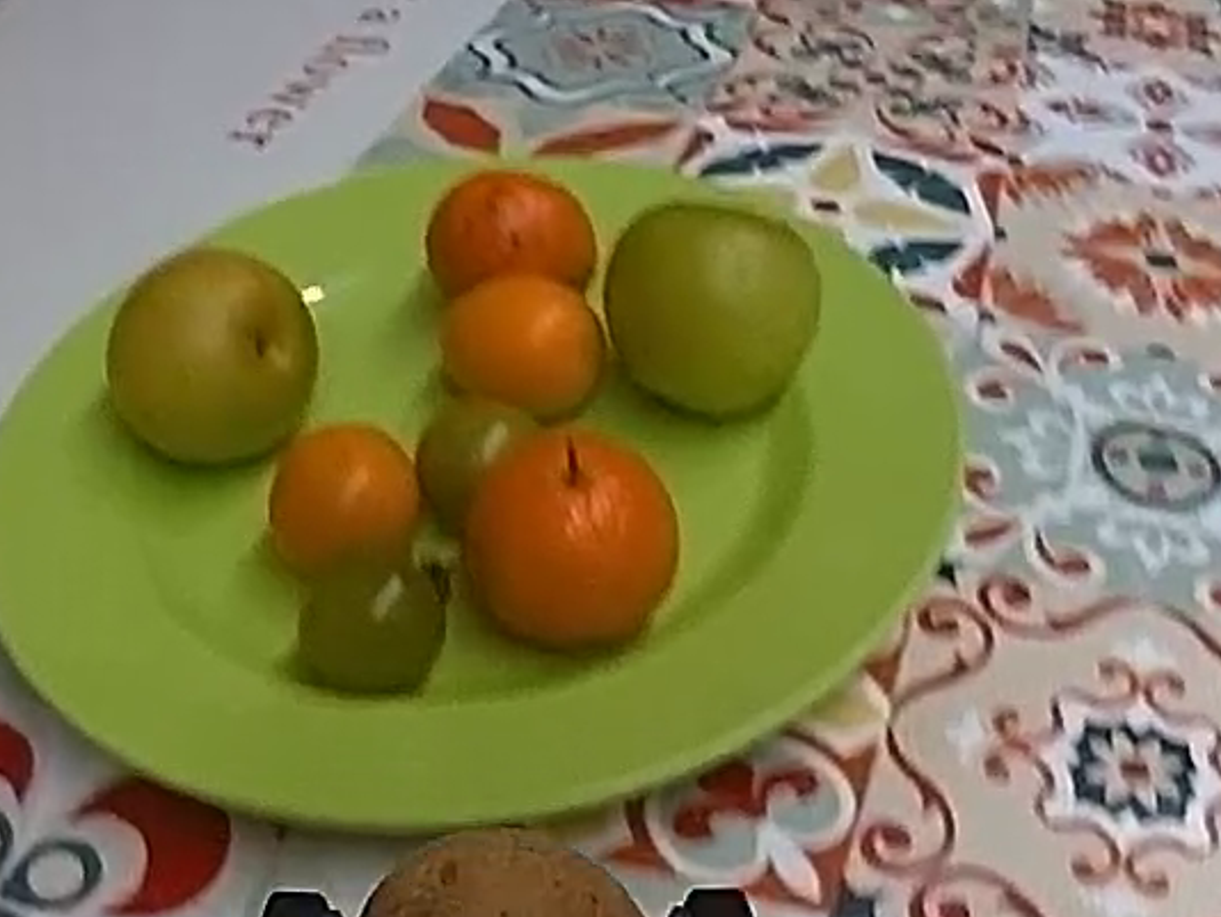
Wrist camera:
The green apple @ (209, 357) width?
(A) 3 centimetres (B) 9 centimetres (C) 5 centimetres
Answer: C
How far does the camera sit from the green apple @ (209, 357)?
(A) 20 centimetres (B) 45 centimetres (C) 30 centimetres
Answer: C
